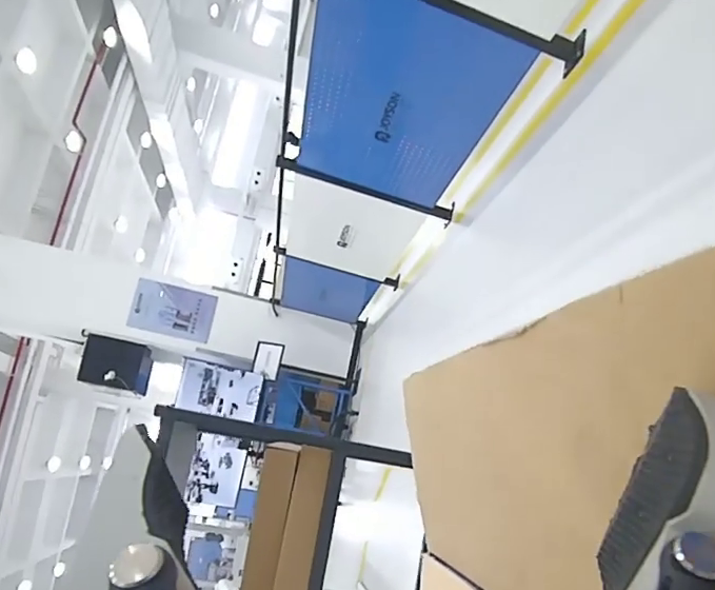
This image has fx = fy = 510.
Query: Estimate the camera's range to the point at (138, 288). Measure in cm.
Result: 411.5 centimeters
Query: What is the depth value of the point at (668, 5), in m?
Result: 1.575 meters
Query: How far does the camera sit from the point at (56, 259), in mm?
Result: 4124 millimeters
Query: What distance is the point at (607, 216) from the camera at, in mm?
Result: 1618 millimeters
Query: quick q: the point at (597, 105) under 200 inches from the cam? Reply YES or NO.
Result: YES
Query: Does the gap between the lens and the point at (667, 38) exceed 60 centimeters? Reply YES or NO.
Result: YES
